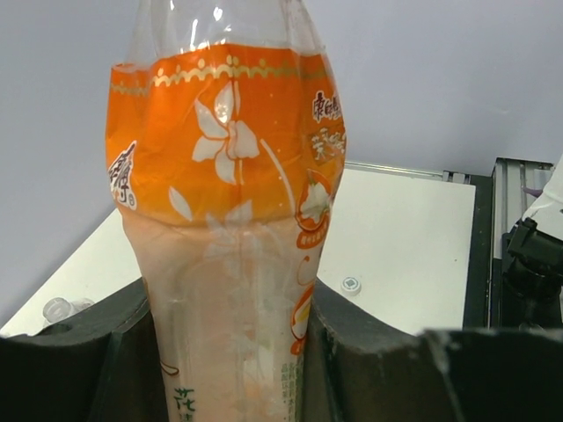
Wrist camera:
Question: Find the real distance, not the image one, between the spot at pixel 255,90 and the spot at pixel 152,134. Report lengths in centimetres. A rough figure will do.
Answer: I get 2 centimetres.

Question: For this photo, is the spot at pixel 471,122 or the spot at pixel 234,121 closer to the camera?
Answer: The spot at pixel 234,121 is nearer.

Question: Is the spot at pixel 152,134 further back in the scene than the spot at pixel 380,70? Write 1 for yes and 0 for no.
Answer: 0

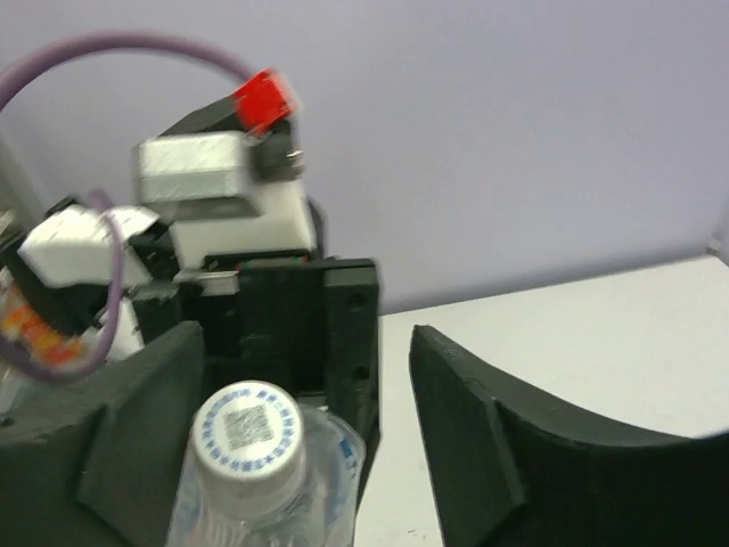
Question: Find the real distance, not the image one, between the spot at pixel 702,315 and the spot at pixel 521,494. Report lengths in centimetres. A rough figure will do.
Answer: I get 87 centimetres.

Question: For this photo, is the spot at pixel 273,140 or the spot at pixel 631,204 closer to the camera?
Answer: The spot at pixel 273,140 is nearer.

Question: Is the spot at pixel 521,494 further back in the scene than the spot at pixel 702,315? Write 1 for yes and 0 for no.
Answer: 0

